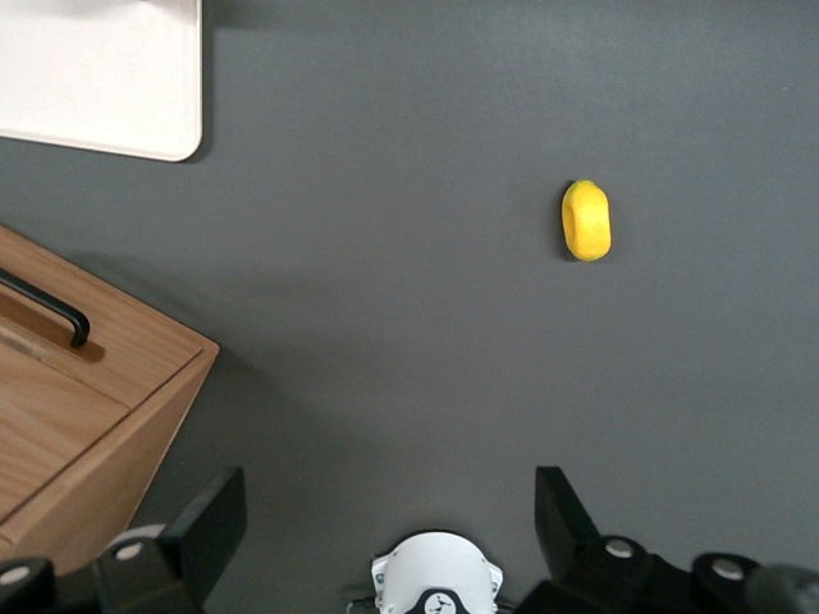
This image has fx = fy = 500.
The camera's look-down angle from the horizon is 71°.
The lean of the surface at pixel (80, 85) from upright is 89°.
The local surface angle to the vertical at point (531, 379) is 90°.
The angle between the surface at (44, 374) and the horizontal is 89°.
